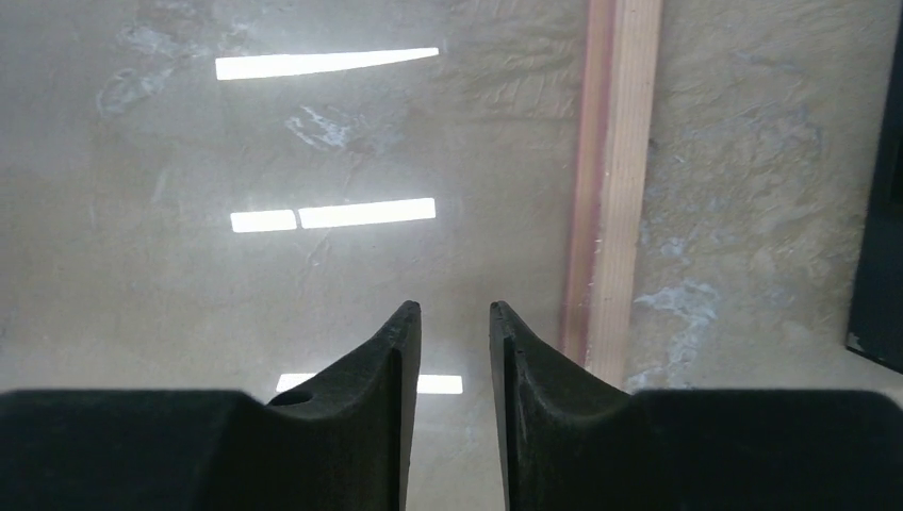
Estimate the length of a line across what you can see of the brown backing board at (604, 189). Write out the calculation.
Actual size ~ 2.6 cm
Edges: (575, 187), (641, 193)
Apparent size = sqrt((641 - 575)**2 + (193 - 187)**2) = 66 px
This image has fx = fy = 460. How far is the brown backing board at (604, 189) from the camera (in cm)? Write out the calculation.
Depth = focal length * actual size / apparent size = 460 * 2.6 / 66 = 18.1 cm
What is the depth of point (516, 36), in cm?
16.9
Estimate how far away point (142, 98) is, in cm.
17.6
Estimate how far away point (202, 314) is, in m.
0.191
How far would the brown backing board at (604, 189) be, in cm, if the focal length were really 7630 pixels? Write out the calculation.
Depth = focal length * actual size / apparent size = 7630 * 2.6 / 66 = 300.6 cm
